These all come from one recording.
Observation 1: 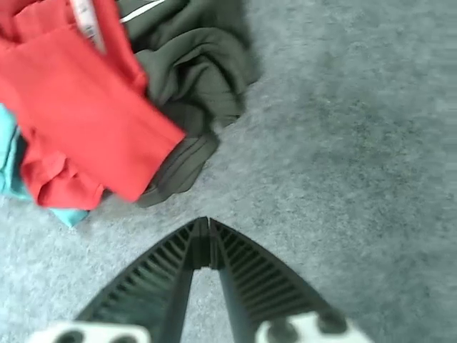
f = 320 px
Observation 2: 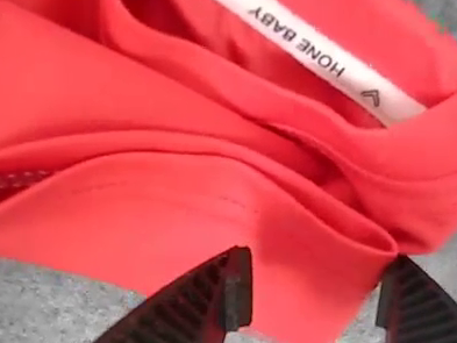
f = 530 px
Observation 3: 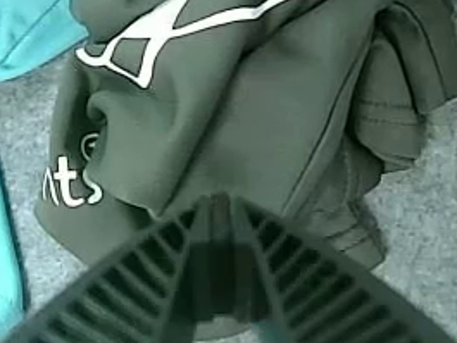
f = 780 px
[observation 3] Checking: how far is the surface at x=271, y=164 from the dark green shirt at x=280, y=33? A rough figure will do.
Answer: about 4 cm
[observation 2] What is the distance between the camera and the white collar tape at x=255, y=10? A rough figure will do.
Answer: about 13 cm
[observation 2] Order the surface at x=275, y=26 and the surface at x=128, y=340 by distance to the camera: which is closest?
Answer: the surface at x=128, y=340
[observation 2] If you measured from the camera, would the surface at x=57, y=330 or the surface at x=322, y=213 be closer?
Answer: the surface at x=322, y=213
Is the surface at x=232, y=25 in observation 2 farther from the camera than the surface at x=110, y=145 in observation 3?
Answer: no
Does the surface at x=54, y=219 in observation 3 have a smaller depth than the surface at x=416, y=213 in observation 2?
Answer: no
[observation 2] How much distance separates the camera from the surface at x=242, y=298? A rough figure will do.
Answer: about 12 cm
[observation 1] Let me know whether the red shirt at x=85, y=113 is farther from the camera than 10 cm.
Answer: yes
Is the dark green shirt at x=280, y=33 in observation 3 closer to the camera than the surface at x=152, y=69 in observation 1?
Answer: no
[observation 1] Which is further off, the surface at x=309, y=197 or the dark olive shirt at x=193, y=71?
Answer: the surface at x=309, y=197
